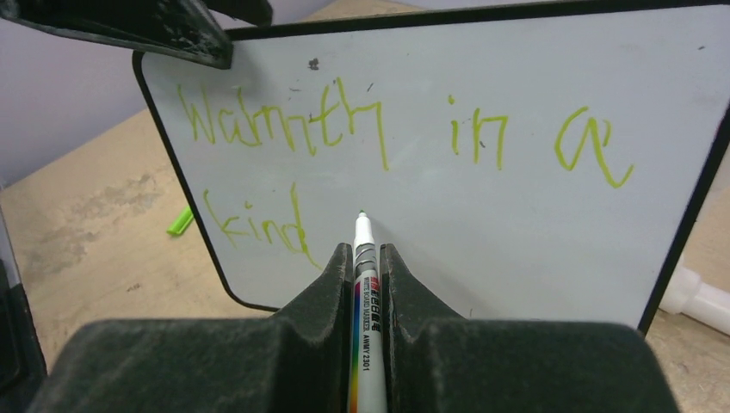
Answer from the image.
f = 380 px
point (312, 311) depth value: 0.087 m.
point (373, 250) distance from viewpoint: 0.146 m.
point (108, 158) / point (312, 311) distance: 0.593 m.
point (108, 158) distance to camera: 0.539 m.
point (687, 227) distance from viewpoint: 0.180 m.
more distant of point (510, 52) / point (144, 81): Point (144, 81).
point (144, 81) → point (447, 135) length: 0.179 m.
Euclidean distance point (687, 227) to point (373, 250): 0.158 m.
